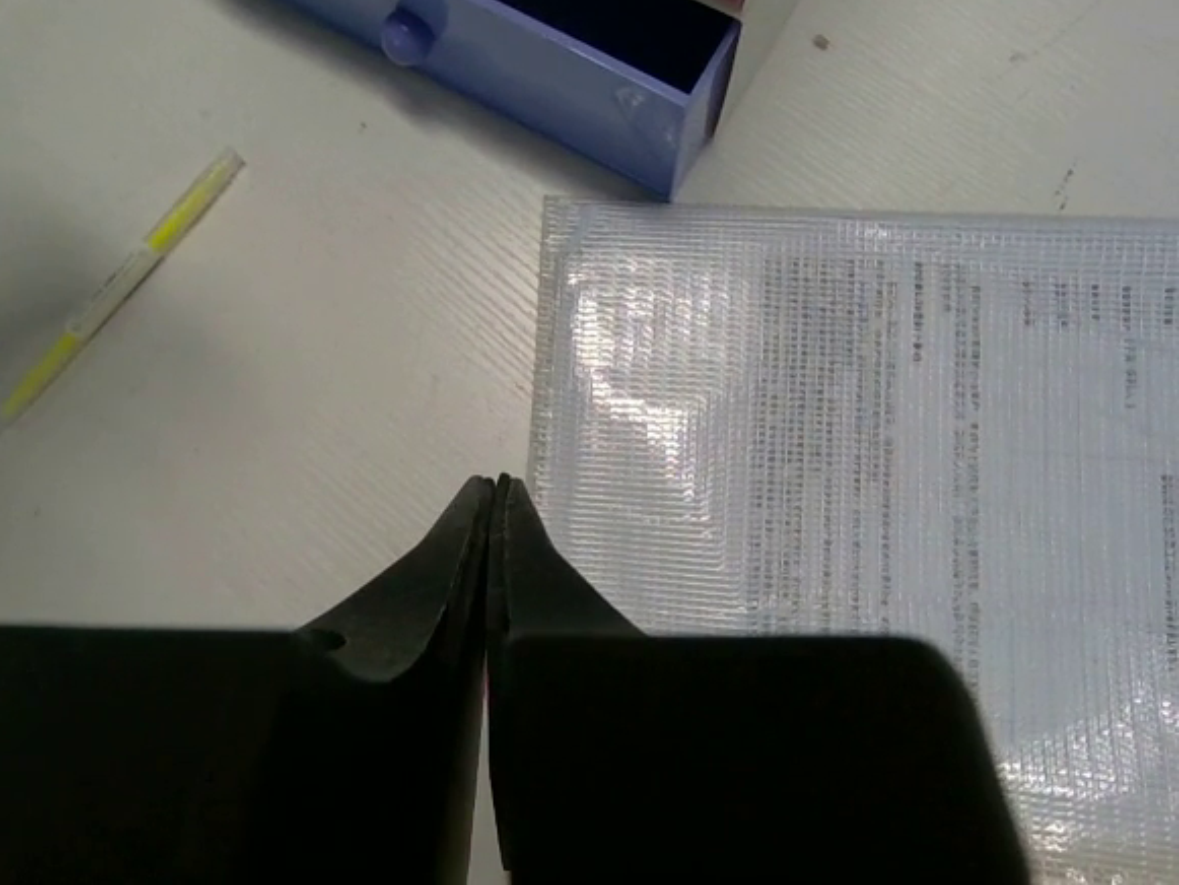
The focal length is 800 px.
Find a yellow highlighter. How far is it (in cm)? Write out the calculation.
Location: (189, 210)
Edges: (0, 417), (238, 156)
Size in the image = sqrt((238 - 0)^2 + (417 - 156)^2) = 353 px
True size ≈ 14.8 cm
Distance = focal length * true size / size in the image = 800 * 14.8 / 353 = 33.5 cm
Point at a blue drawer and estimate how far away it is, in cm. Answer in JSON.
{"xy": [585, 51], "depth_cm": 24.1}
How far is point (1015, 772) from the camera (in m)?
0.266
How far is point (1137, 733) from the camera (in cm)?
26.4
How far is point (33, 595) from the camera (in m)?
0.317
